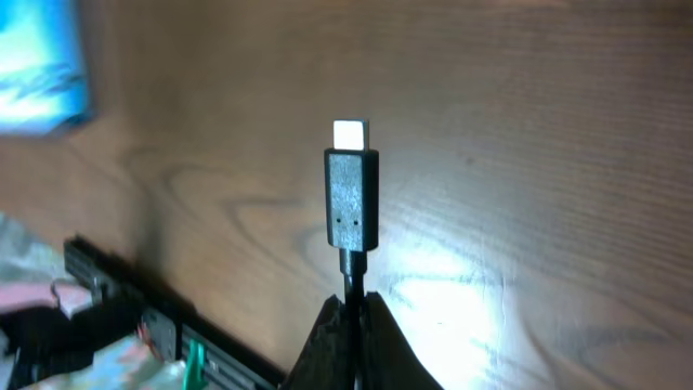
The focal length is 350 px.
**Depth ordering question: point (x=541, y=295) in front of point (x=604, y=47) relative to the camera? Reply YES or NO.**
NO

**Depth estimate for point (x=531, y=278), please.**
0.242 m

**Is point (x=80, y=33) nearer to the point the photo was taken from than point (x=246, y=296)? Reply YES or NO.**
NO

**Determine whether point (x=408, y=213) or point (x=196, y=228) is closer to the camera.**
point (x=408, y=213)

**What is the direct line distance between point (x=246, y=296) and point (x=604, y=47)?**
0.383 m

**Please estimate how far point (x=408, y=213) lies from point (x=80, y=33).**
0.507 m

